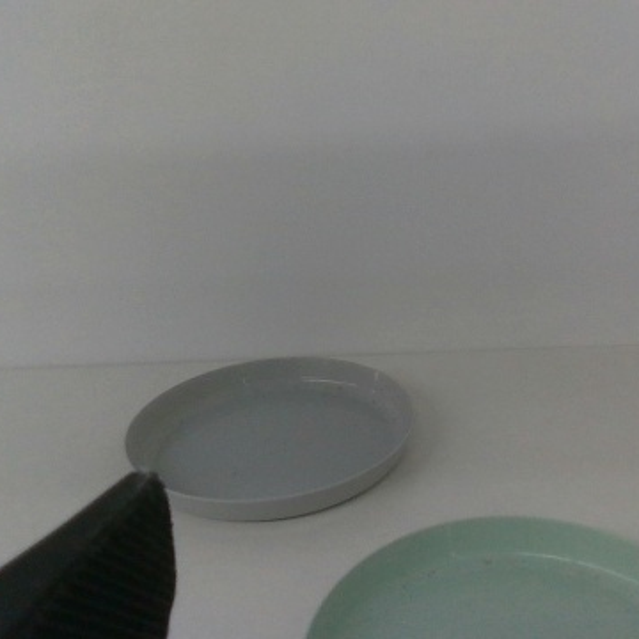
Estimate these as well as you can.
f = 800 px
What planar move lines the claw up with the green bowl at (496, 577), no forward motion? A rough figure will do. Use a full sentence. For the TCP to aim directly at the green bowl at (496, 577), the required in-plane correction is 55 millimetres right and 182 millimetres down.
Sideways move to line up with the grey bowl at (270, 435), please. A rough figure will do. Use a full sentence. For the fingers to line up with the grey bowl at (270, 435), the hand should shift 75 millimetres left.
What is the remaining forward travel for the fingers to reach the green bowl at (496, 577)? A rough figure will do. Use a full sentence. Along where the gripper points, the separation between its tips and the green bowl at (496, 577) is 229 millimetres.
